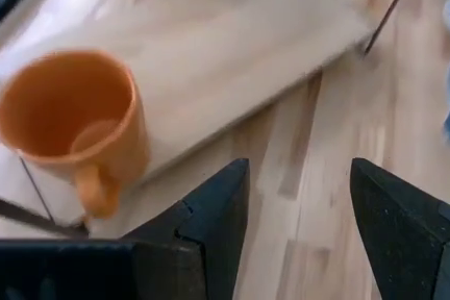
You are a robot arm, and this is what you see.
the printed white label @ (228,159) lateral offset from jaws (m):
can't see any printed white label
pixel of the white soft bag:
not in this picture
orange mug (x, y):
(70,128)
